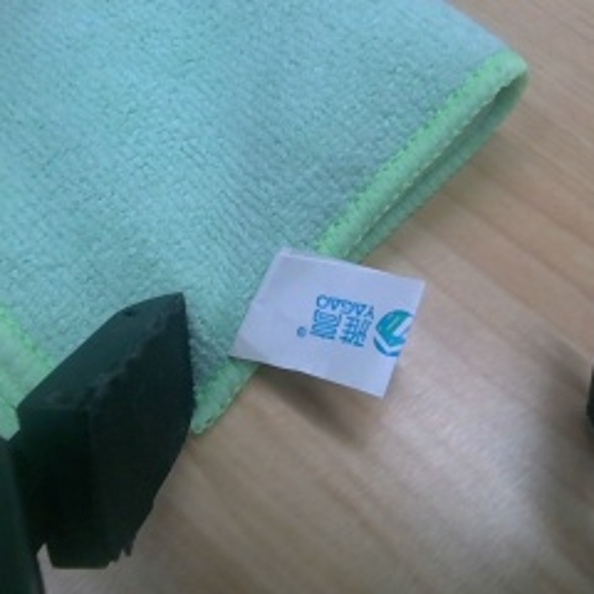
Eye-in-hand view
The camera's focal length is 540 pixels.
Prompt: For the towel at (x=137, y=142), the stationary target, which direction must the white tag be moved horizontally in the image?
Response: left

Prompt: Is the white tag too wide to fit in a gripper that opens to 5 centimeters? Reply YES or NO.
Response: NO

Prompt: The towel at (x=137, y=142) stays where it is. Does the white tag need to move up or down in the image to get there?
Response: up

